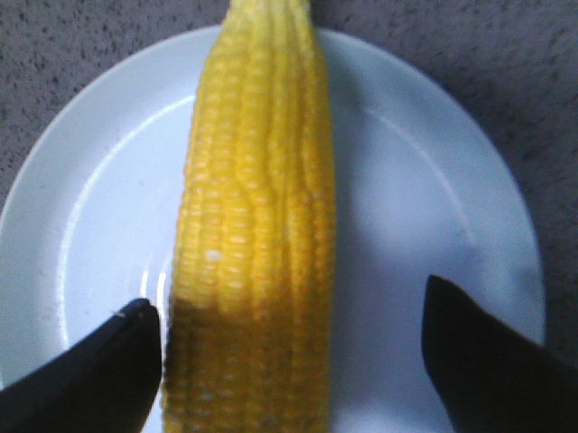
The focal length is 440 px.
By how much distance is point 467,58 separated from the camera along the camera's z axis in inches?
6.22

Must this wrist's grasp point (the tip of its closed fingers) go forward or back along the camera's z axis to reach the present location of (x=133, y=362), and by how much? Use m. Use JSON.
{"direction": "back", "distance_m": 0.018}

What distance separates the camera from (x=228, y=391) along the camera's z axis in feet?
0.350

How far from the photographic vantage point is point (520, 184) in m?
0.155

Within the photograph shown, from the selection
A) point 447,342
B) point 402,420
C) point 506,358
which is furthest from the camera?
point 402,420

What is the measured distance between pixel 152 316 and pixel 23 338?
0.085 m

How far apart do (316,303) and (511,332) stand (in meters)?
0.045

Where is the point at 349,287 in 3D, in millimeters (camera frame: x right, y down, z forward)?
(22, 29, 157)

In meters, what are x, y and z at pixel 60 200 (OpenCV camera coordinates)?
(-0.084, -0.002, 0.167)

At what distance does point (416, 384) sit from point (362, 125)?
91 mm

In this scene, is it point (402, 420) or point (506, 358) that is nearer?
point (506, 358)

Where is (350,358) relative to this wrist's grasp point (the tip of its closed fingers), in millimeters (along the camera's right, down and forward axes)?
(20, 21, 40)

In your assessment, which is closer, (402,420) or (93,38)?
(402,420)

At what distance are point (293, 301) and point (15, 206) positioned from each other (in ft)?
0.365

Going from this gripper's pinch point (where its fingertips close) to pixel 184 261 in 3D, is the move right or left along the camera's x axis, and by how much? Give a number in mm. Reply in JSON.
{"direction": "left", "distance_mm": 29}

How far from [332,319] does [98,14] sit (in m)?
0.150

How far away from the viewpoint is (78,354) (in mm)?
86

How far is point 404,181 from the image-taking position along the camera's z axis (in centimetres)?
15.2

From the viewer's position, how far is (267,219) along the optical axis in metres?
0.111

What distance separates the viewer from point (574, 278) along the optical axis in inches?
6.02

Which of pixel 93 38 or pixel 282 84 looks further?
pixel 93 38

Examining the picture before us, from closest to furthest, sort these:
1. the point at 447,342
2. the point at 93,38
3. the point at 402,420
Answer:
the point at 447,342 → the point at 402,420 → the point at 93,38

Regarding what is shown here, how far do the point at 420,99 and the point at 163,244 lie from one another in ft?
0.343

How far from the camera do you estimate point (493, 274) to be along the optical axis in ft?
0.468

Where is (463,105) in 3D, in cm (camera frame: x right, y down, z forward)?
(6.3, -3.5, 15.8)

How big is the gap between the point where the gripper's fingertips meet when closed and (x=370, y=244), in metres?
0.051

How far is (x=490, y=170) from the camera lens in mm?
137
